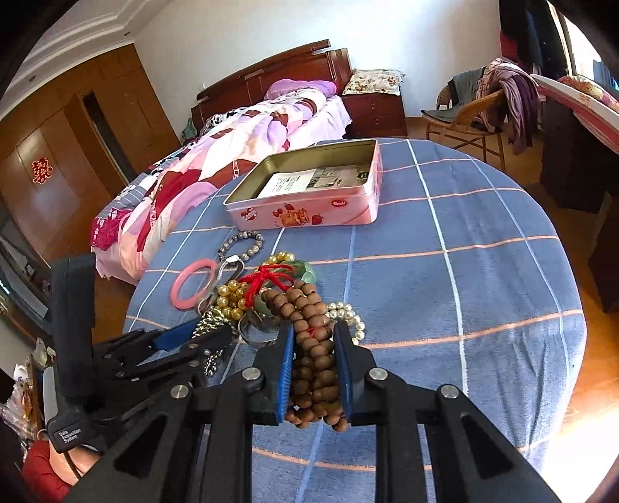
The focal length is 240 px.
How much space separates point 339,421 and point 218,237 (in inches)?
11.99

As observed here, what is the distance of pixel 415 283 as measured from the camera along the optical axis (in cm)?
18.5

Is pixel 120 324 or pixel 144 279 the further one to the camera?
pixel 120 324

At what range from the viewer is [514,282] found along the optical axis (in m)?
0.140

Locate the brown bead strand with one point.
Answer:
(309, 348)

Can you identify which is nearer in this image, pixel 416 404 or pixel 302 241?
pixel 416 404

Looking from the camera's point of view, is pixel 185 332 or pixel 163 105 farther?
pixel 163 105

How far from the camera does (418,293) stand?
0.582ft

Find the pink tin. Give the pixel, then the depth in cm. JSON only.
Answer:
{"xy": [309, 193], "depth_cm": 24.7}

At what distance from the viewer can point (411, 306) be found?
17.1 centimetres

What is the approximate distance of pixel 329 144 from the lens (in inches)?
13.19

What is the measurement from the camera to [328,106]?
1510 mm

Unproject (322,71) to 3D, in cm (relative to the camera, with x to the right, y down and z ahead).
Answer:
(9.6, -177.4, 162.7)

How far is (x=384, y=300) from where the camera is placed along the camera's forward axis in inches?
7.27

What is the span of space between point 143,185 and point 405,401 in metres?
1.523

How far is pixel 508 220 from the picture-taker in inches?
7.17

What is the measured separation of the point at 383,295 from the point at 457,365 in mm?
84

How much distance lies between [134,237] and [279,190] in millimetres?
835

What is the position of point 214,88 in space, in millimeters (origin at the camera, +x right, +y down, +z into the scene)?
(-1147, -2095, 2053)
